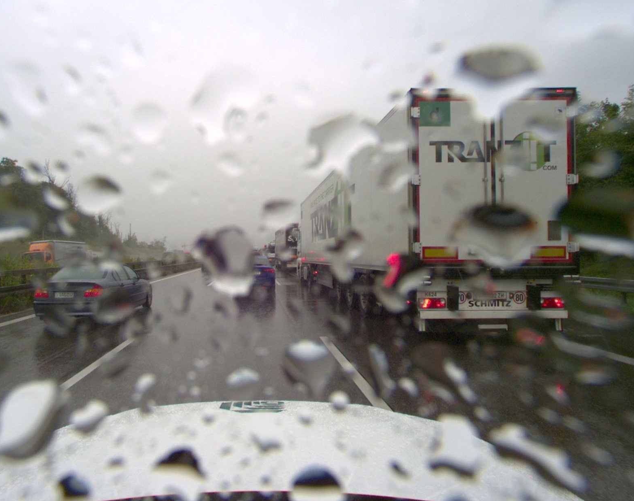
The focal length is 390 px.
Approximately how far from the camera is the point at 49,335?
689cm

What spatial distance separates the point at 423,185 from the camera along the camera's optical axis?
6.50 meters

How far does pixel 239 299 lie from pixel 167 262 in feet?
64.9

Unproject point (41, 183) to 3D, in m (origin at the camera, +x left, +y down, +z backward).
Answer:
(7.92, -1.92, -10.12)

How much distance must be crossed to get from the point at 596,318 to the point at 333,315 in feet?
12.4

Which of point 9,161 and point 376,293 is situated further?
point 9,161

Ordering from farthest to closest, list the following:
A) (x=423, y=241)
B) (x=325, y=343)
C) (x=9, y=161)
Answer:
(x=9, y=161) > (x=325, y=343) > (x=423, y=241)

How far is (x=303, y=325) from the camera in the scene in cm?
3085

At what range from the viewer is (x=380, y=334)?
6670 millimetres

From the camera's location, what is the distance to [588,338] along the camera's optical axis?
6614 millimetres

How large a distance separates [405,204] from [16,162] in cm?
1035

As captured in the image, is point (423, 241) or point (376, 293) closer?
point (423, 241)

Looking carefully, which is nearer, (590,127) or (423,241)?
(423,241)

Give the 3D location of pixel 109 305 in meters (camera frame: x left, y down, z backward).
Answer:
(4.29, 1.13, -7.52)

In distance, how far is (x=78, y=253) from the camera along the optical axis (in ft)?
23.3

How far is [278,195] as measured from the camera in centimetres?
3103

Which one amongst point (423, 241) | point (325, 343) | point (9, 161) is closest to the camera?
point (423, 241)

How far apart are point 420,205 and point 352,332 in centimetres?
220

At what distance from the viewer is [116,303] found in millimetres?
7987

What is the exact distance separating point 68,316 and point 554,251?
8499mm

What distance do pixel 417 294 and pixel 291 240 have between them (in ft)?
83.4

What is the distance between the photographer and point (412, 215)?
623 cm

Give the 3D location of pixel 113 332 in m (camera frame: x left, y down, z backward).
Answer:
(4.13, 1.63, -7.36)
